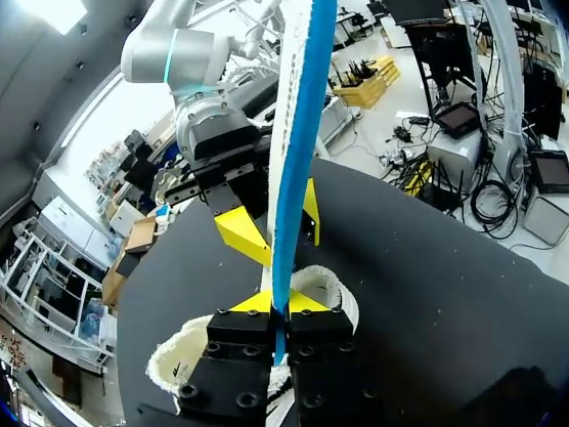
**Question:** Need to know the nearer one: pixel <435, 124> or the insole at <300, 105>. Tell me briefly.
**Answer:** The insole at <300, 105> is closer.

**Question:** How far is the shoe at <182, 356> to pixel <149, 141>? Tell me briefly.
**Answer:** Close to 474.0 centimeters.

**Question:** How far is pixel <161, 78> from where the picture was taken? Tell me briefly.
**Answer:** The camera is 22.6 centimeters from pixel <161, 78>.

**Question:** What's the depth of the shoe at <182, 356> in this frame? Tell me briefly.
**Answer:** Roughly 12.2 centimeters.

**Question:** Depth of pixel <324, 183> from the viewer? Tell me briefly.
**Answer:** Around 32.0 centimeters.

